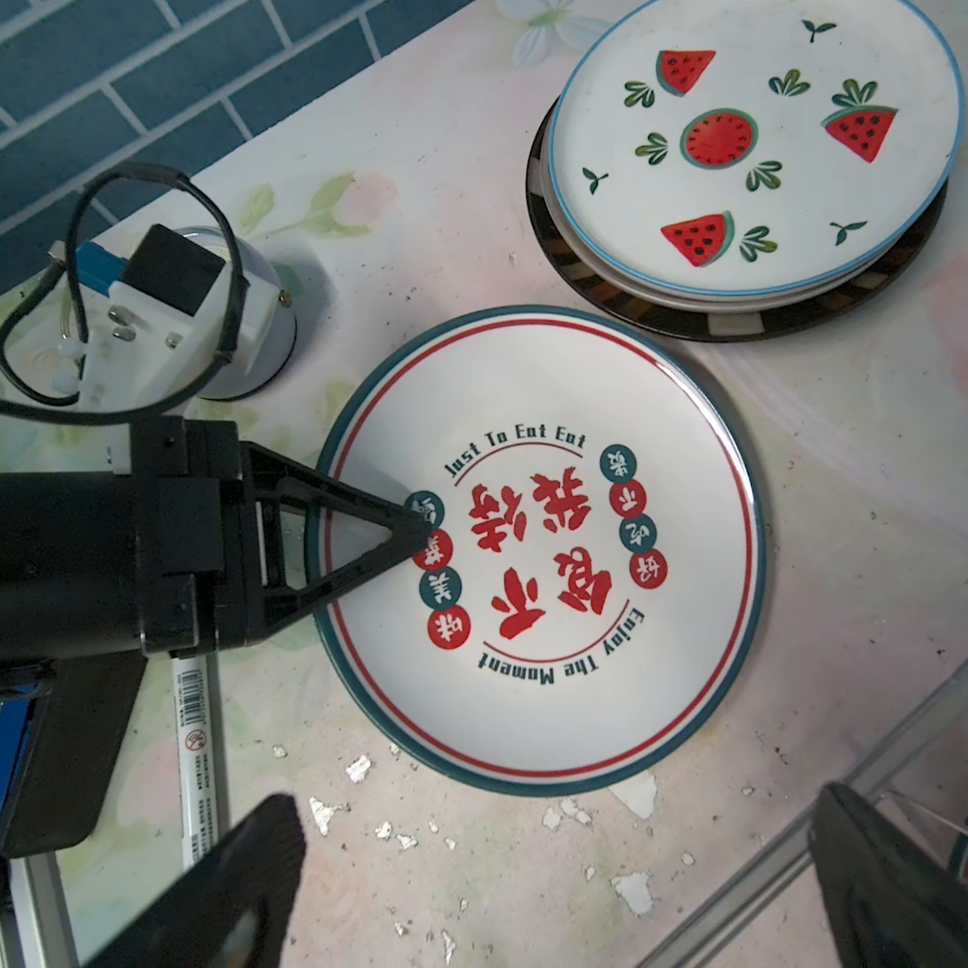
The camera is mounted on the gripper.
**Question:** how far till the fingertips are even with the red-character plate at 538,653
(Unit: centimeters) Digits only.
**Answer:** 13.2

